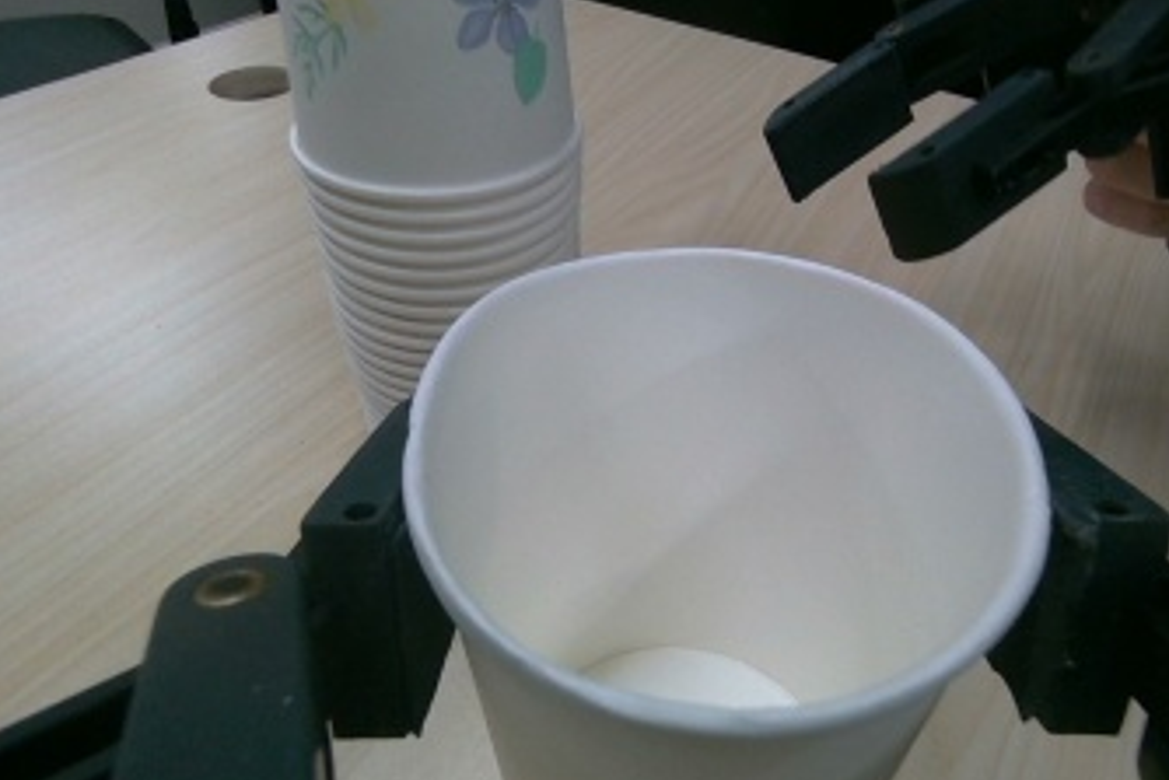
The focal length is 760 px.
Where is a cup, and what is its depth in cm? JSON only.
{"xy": [726, 473], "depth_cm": 10.9}
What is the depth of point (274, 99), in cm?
42.5
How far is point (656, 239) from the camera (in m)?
0.34
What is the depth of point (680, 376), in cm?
10.0
